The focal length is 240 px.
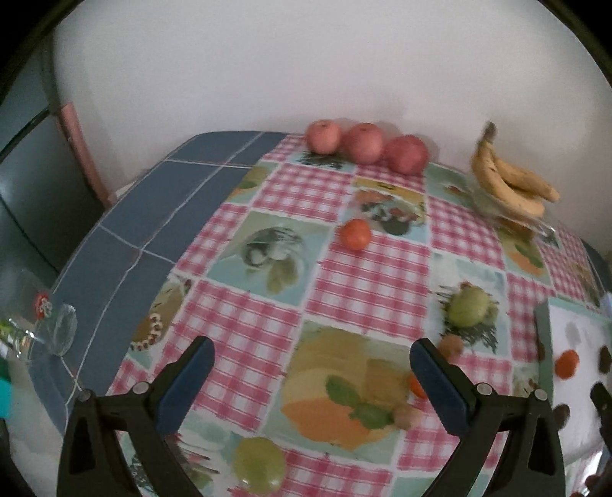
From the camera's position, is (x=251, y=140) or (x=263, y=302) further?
(x=251, y=140)

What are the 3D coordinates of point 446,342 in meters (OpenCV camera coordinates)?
(0.126, 0.068, 0.184)

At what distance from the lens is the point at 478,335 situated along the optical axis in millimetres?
202

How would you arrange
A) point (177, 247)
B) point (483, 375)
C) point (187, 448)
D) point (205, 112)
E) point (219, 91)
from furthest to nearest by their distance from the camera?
point (205, 112) > point (219, 91) > point (177, 247) > point (483, 375) > point (187, 448)

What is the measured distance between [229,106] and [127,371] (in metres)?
0.573

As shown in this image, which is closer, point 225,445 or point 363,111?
point 225,445

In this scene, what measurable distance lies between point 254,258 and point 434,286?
0.684 feet

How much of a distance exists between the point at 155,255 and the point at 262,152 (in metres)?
0.281

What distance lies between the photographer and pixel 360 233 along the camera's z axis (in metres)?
0.248

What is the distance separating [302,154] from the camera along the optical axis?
403 millimetres

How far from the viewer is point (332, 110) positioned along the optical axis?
404 mm

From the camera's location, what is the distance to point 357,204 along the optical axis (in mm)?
309

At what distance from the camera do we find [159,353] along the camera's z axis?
0.196 meters

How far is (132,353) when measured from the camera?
19.3 cm

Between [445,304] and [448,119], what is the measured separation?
0.362 m

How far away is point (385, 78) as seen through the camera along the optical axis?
0.316 metres

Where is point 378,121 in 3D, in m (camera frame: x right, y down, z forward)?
(0.136, -0.295, 0.391)

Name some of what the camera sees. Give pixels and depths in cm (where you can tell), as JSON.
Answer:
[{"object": "green fruit", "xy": [467, 306], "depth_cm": 19.1}, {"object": "orange fruit", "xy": [356, 234], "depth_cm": 24.8}, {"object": "glass", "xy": [57, 333]}]
